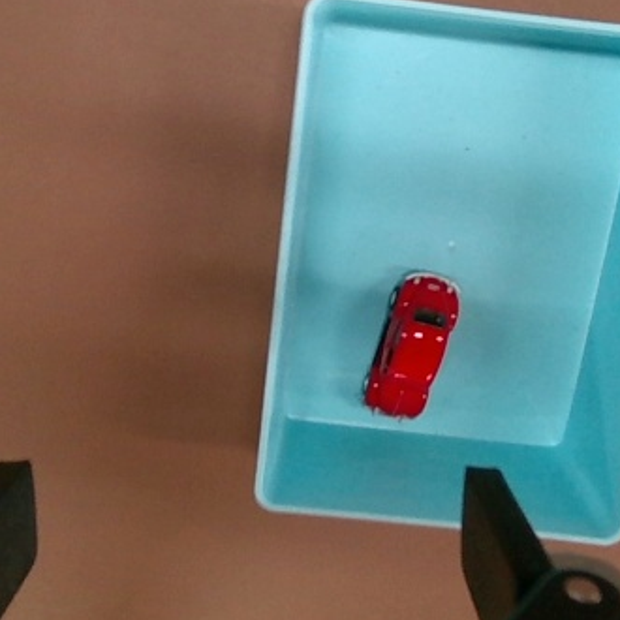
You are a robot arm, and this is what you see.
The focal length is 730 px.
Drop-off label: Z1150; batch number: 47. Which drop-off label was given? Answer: The drop-off label is Z1150.
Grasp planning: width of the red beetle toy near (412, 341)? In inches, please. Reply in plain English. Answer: The breadth of the red beetle toy near (412, 341) is about 1.7 inches.
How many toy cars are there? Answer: Just one.
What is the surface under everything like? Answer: A plain brown surface.
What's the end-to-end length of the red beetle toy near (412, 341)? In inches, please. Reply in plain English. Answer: Taking its longest dimension, the red beetle toy near (412, 341) measures about 4.1 inches.
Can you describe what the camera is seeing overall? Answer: A small red toy car sits inside a light blue rectangular tray on a plain brown surface. The dark tips of a gripper show at the bottom corners of the view.
